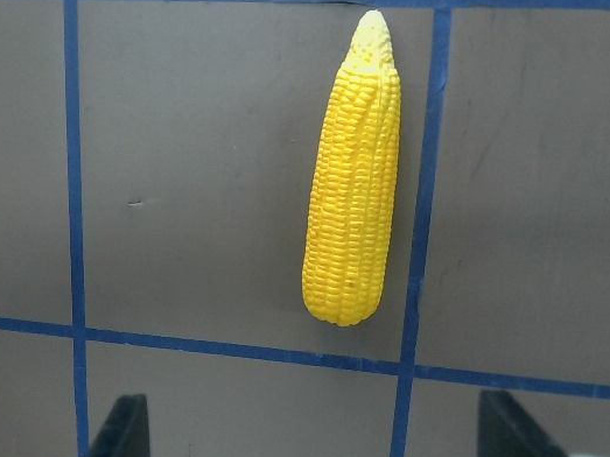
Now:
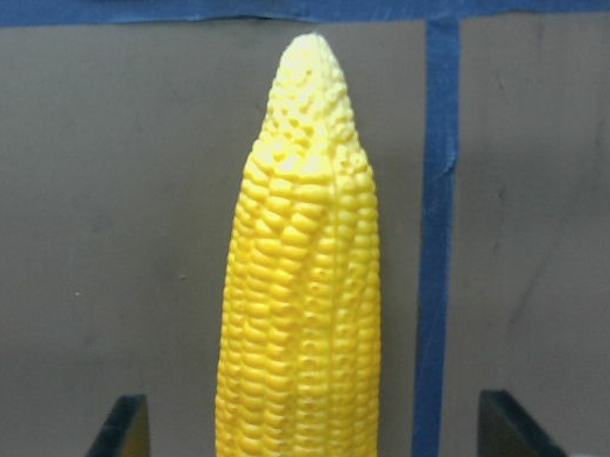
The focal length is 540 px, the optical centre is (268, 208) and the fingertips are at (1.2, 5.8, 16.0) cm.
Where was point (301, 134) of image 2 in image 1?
[366, 56]
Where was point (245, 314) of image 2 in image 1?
[332, 142]
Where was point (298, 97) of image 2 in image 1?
[366, 38]
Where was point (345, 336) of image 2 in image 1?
[380, 154]
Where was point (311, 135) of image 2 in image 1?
[371, 56]
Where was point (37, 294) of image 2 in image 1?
[213, 147]
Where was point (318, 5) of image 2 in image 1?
out of view
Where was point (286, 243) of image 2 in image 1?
[355, 105]
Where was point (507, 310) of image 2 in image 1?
[470, 168]
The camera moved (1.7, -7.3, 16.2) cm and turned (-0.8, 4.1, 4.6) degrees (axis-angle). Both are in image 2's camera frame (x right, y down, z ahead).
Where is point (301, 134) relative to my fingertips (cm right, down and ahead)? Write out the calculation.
Match in image 1: (366, 56)
Lens distortion: small
With the camera's turn undone = (366, 56) rotated by (0.8, -4.1, -4.6) degrees = (314, 44)
Disparity in y = 44 - 134 = -90 px
Pixels from centre = 44 - 208 = -164 px
Depth = (focal length * move down - pixels from centre * move ahead) / disparity = (540 * (-7.3) - (-164) * 16.2) / (-90) = (-3942 - (-2656.8)) / (-90) = -1285.2 / (-90) = 14.3 cm
Right of the camera = (x - centre x) * depth / focal length = (301 - 268) * 14.3 / 540 = 0.9 cm
Down from the camera = (y - centre y) * depth / focal length = (134 - 208) * 14.3 / 540 = -2.0 cm
From the fingertips = (right, down, depth) - fingertips = (0.9, -2.0, 14.3) - (1.2, 5.8, 16.0) = (-0.3, -7.8, -1.7) cm
Between the fingers? no
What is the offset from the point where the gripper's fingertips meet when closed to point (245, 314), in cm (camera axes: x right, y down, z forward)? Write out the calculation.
Match in image 1: (332, 142)
Lens distortion: small
With the camera's turn undone = (332, 142) rotated by (0.8, -4.1, -4.6) degrees = (287, 131)
Disparity in y = 131 - 314 = -183 px
Pixels from centre = 131 - 208 = -77 px
Depth = (focal length * move down - pixels from centre * move ahead) / disparity = (540 * (-7.3) - (-77) * 16.2) / (-183) = (-3942 - (-1247.4)) / (-183) = -2694.6 / (-183) = 14.7 cm
Right of the camera = (x - centre x) * depth / focal length = (245 - 268) * 14.7 / 540 = -0.6 cm
Down from the camera = (y - centre y) * depth / focal length = (314 - 208) * 14.7 / 540 = 2.9 cm
From the fingertips = (right, down, depth) - fingertips = (-0.6, 2.9, 14.7) - (1.2, 5.8, 16.0) = (-1.8, -2.9, -1.3) cm
Between the fingers? no
